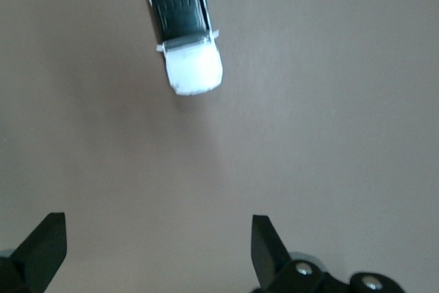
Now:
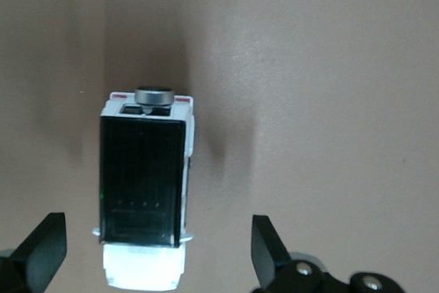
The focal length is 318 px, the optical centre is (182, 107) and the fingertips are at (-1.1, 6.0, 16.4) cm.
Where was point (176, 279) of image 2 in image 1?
[219, 74]
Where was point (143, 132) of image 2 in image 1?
out of view
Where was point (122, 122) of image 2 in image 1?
out of view
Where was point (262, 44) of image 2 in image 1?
out of view
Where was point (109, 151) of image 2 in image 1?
out of view
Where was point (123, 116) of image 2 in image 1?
out of view
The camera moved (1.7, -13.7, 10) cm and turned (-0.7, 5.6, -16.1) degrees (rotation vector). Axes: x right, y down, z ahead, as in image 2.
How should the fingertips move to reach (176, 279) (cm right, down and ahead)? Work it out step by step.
Match in image 1: (219, 74)
Lens distortion: small
Corrected for the turn = (219, 74) rotated by (0.7, -5.6, 16.1) degrees = (196, 78)
Parallax in y = 78 - 279 = -201 px
Pixels from centre = 78 - 107 = -29 px
Depth = (focal length · move down - pixels from centre · move ahead) / parallax = (318 · (-13.7) - (-29) · 10) / (-201) = (-4356.6 - (-290)) / (-201) = -4066.6 / (-201) = 20.2 cm
Right of the camera = (x - centre x) · depth / focal length = (176 - 182) · 20.2 / 318 = -0.4 cm
Down from the camera = (y - centre y) · depth / focal length = (279 - 107) · 20.2 / 318 = 10.9 cm
From the fingertips = (right, down, depth) - fingertips = (-0.4, 10.9, 20.2) - (-1.1, 6.0, 16.4) = (0.7, 4.9, 3.8) cm
If I closed now, would that point be between the fingertips? no
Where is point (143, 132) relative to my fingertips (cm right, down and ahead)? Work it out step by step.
Match in image 1: out of view, so can't triangulate
Depth ≈ 15.8 cm
Right of the camera = (x - centre x) · depth / focal length = (143 - 182) · 15.8 / 318 = -1.9 cm
Down from the camera = (y - centre y) · depth / focal length = (132 - 107) · 15.8 / 318 = 1.2 cm
From the fingertips = (right, down, depth) - fingertips = (-1.9, 1.2, 15.8) - (-1.1, 6.0, 16.4) = (-0.8, -4.8, -0.6) cm
If I closed now, would that point be between the fingertips? no
